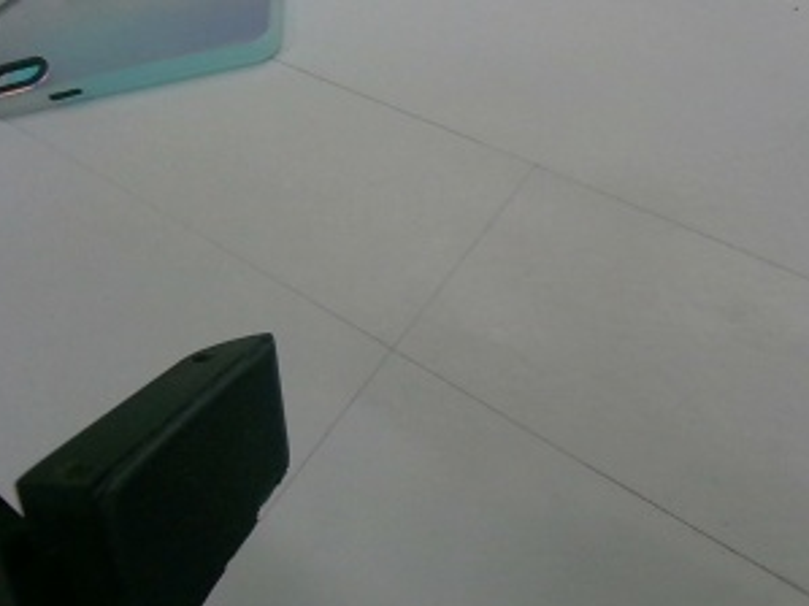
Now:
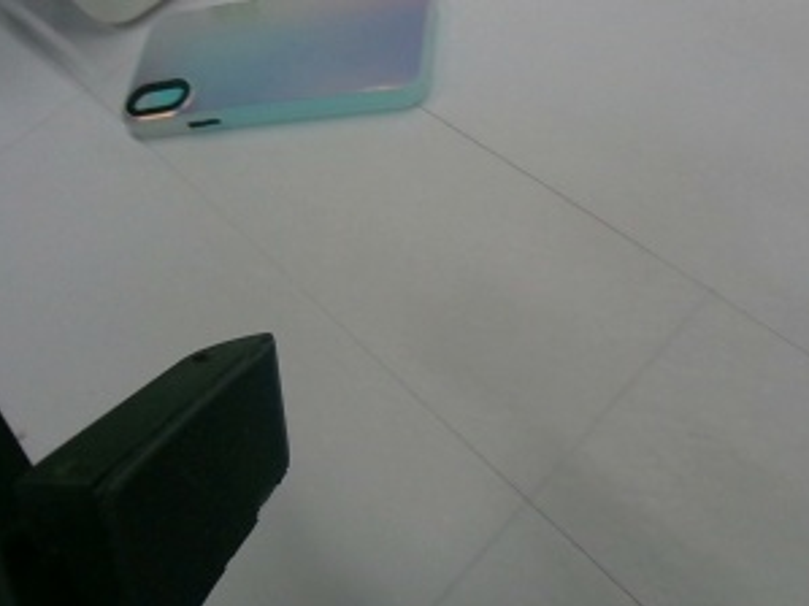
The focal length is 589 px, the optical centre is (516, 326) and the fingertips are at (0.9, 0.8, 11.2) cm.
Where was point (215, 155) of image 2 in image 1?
[80, 123]
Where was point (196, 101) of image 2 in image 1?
[53, 74]
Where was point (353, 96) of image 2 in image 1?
[206, 53]
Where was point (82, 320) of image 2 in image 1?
out of view
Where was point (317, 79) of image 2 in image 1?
[172, 43]
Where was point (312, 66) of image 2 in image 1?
[166, 33]
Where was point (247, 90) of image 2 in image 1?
[103, 58]
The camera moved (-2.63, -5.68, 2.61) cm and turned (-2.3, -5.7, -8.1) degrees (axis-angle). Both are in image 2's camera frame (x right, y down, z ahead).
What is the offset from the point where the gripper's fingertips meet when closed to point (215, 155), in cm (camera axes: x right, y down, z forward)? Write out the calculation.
In image 1: (80, 123)
Lens distortion: small
Without the rotation = (80, 123) rotated by (2.3, 5.7, 8.1) degrees = (191, 57)
Parallax in y = 57 - 155 = -98 px
Pixels from centre = 57 - 326 = -269 px
Depth = (focal length · move down - pixels from centre · move ahead) / parallax = (589 · (-5.68) - (-269) · 2.61) / (-98) = (-3345.52 - (-702.09)) / (-98) = -2643.43 / (-98) = 27.0 cm
Right of the camera ≈ -14.0 cm
Down from the camera ≈ -7.9 cm
From the fingertips = (right, down, depth) - fingertips = (-14.0, -7.9, 27.0) - (0.9, 0.8, 11.2) = (-14.9, -8.7, 15.8) cm
Between the fingers? no
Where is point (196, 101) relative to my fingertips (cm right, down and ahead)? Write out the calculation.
In image 1: (53, 74)
Lens distortion: small
Without the rotation = (53, 74) rotated by (2.3, 5.7, 8.1) degrees = (172, 7)
Parallax in y = 7 - 101 = -94 px
Pixels from centre = 7 - 326 = -319 px
Depth = (focal length · move down - pixels from centre · move ahead) / parallax = (589 · (-5.68) - (-319) · 2.61) / (-94) = (-3345.52 - (-832.59)) / (-94) = -2512.93 / (-94) = 26.7 cm
Right of the camera ≈ -14.6 cm
Down from the camera ≈ -10.3 cm
From the fingertips = (right, down, depth) - fingertips = (-14.6, -10.3, 26.7) - (0.9, 0.8, 11.2) = (-15.5, -11.1, 15.5) cm
Between the fingers? no
